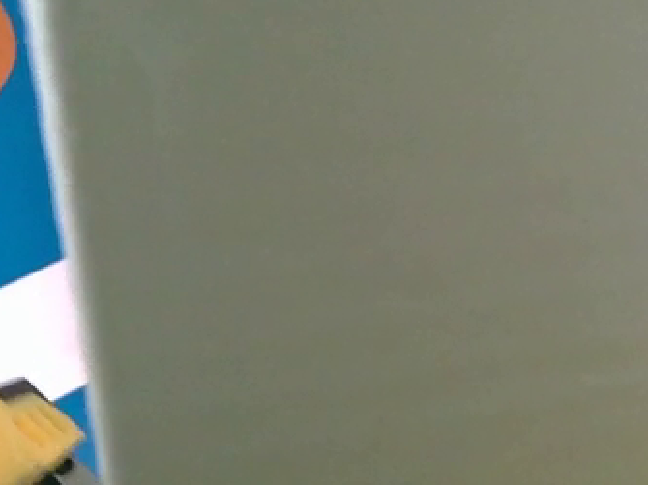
* **pixel x=461, y=277 observed depth:** 54mm
* **pixel x=358, y=136 distance to camera:** 50mm
* **pixel x=120, y=182 camera range:** 49mm
* **pixel x=29, y=317 range from camera:** 722mm
* **sensor-to-pixel x=231, y=319 distance:** 53mm
